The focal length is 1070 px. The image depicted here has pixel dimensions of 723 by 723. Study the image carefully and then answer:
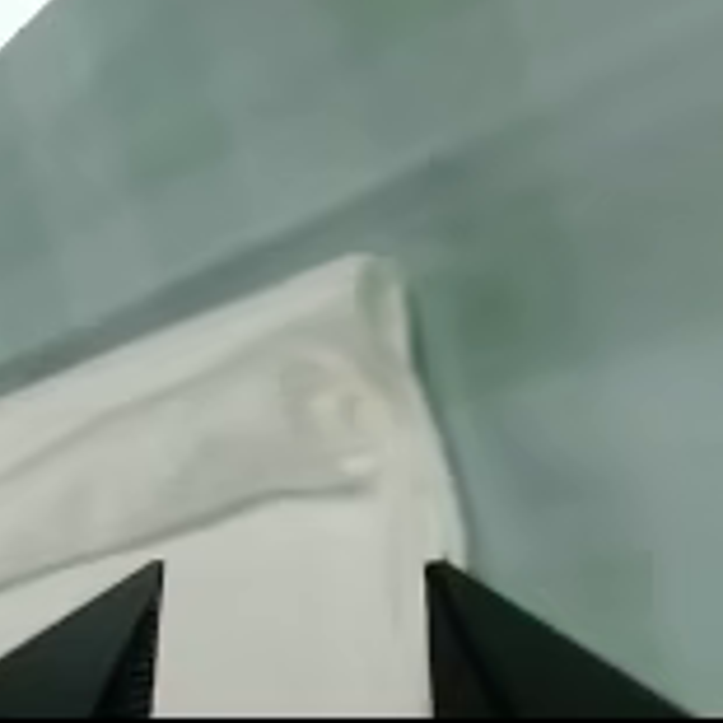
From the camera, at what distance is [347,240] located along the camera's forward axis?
25.3 cm

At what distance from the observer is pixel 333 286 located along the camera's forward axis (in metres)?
0.258

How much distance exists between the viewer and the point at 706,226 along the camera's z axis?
0.203m

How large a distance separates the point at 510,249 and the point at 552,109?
30 millimetres

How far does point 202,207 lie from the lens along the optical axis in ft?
0.913

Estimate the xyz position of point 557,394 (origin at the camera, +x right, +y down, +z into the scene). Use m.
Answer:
(0.041, 0.007, 0.229)

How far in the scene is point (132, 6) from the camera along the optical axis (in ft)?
0.908

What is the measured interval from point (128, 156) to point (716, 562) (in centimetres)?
18.1

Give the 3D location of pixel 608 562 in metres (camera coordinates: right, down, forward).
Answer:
(0.052, 0.043, 0.231)

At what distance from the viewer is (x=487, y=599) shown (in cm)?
17.6

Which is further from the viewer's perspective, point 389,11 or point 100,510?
point 100,510

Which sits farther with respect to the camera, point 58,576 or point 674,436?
point 58,576

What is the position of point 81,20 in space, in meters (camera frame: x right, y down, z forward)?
(-0.076, -0.093, 0.290)

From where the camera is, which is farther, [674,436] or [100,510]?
[100,510]

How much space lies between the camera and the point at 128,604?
6.63 inches

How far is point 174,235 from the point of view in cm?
28.7

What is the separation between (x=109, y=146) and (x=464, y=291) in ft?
0.386

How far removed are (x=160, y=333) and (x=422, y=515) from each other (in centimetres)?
9.4

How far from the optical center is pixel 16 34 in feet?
1.012

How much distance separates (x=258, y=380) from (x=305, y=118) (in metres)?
0.069

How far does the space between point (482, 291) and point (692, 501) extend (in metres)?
0.061
